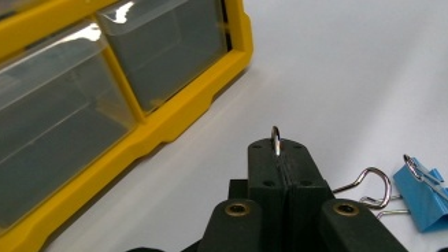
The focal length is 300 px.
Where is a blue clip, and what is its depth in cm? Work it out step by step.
Location: (437, 212)
Edges: (405, 165), (446, 228)
Span in pixels = sqrt((446 - 405)**2 + (228 - 165)**2) = 75 px
Actual span ~ 4.3 cm
Depth = focal length * actual span / span in pixels = 300 * 4.3 / 75 = 17.2 cm
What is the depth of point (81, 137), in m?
0.193
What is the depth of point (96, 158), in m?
0.206
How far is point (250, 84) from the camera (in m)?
0.292
